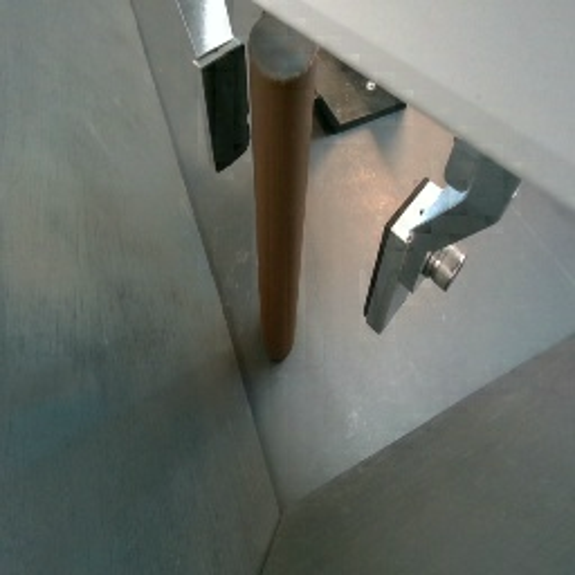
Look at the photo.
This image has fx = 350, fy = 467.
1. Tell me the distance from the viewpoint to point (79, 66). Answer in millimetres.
262 mm.
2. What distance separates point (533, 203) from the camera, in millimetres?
293 mm.
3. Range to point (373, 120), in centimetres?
33.6 cm.
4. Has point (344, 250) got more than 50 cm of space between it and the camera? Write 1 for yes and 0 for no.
0
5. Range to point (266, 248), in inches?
6.2 in.
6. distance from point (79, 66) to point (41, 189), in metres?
0.125 m.
